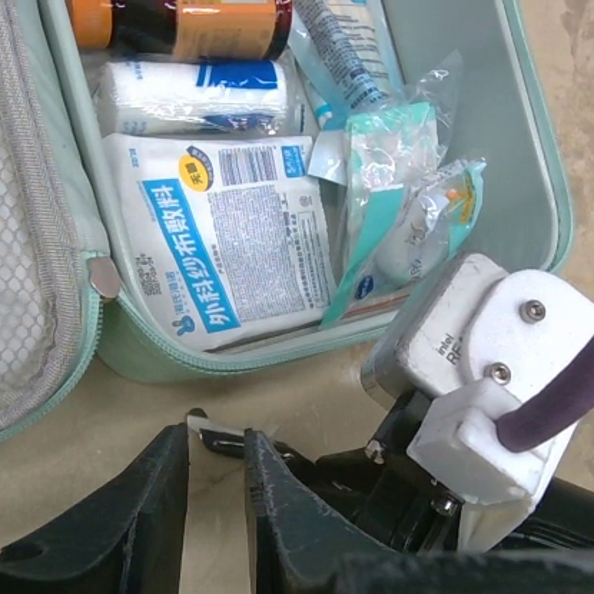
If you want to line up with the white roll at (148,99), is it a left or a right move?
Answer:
Left, judging by the image.
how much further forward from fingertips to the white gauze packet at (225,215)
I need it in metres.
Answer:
Around 0.134 metres forward.
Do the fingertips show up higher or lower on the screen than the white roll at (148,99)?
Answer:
In the image, the fingertips appear lower than the white roll at (148,99).
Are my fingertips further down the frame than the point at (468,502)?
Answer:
No.
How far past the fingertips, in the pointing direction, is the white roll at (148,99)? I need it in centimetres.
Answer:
About 15.4 centimetres, forward only.
